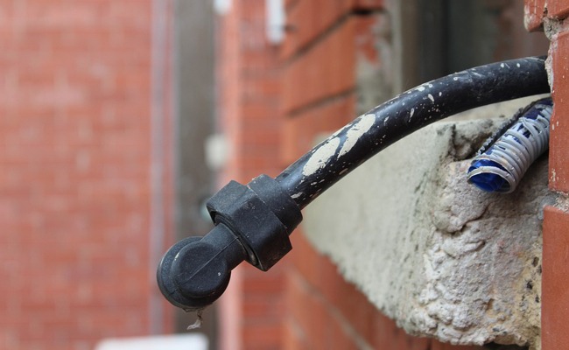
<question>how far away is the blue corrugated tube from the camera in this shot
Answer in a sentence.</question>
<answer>That's 0.851 m.</answer>
